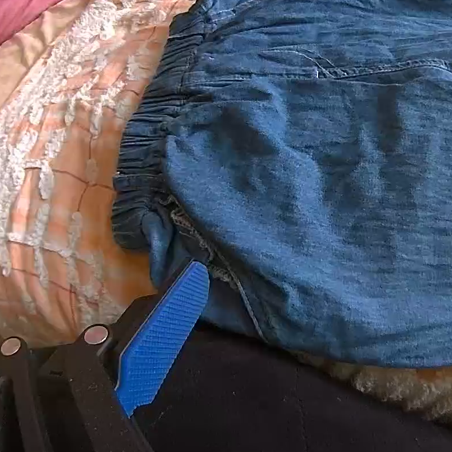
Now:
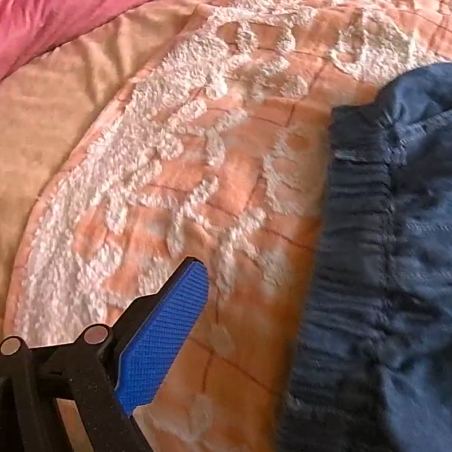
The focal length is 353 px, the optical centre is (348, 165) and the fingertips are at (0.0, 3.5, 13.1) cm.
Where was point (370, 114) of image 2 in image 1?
[192, 10]
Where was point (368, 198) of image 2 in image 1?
[182, 52]
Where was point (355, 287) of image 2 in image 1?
[162, 95]
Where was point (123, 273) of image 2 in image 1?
[36, 145]
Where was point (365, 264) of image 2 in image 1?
[170, 81]
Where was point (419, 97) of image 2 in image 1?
out of view
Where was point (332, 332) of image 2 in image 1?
[143, 122]
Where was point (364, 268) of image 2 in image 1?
[169, 83]
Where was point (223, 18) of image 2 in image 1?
out of view
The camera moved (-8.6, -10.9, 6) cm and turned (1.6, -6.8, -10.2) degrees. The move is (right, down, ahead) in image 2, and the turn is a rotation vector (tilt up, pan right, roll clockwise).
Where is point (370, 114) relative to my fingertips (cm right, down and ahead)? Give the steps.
Same point in image 1: (192, 10)
Lens distortion: too large to triangulate
Depth by eye ≈ 20.6 cm
Right of the camera = (x - centre x) × depth / focal length = (370 - 348) × 20.6 / 353 = 1.3 cm
Down from the camera = (y - centre y) × depth / focal length = (114 - 165) × 20.6 / 353 = -3.0 cm
Offset = (right, down, depth) - fingertips = (1.3, -3.0, 20.6) - (0.0, 3.5, 13.1) = (1.3, -6.5, 7.5) cm
If I closed now, would that point be between the fingertips? no
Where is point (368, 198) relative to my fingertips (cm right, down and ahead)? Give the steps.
Same point in image 1: (182, 52)
Lens distortion: too large to triangulate
Depth by eye ≈ 17.7 cm
Right of the camera = (x - centre x) × depth / focal length = (368 - 348) × 17.7 / 353 = 1.0 cm
Down from the camera = (y - centre y) × depth / focal length = (198 - 165) × 17.7 / 353 = 1.7 cm
Offset = (right, down, depth) - fingertips = (1.0, 1.7, 17.7) - (0.0, 3.5, 13.1) = (1.0, -1.8, 4.6) cm
If I closed now, would that point be between the fingertips? no
